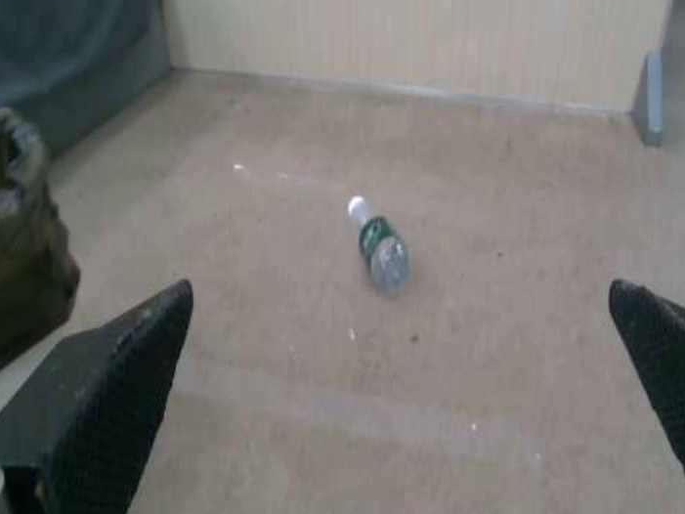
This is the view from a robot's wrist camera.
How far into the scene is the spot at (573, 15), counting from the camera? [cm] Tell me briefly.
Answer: About 111 centimetres from the camera.
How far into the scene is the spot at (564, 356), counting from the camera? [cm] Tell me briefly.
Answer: About 59 centimetres from the camera.
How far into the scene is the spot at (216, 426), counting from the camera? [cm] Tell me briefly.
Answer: About 54 centimetres from the camera.
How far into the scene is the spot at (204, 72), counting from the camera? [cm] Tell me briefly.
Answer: About 142 centimetres from the camera.
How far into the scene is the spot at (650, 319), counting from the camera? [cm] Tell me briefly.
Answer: About 10 centimetres from the camera.
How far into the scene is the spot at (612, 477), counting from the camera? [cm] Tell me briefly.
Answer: About 47 centimetres from the camera.
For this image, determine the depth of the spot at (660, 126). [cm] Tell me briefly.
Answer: Around 104 centimetres.
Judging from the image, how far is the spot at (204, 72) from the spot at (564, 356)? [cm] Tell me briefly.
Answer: Estimated: 118 centimetres.
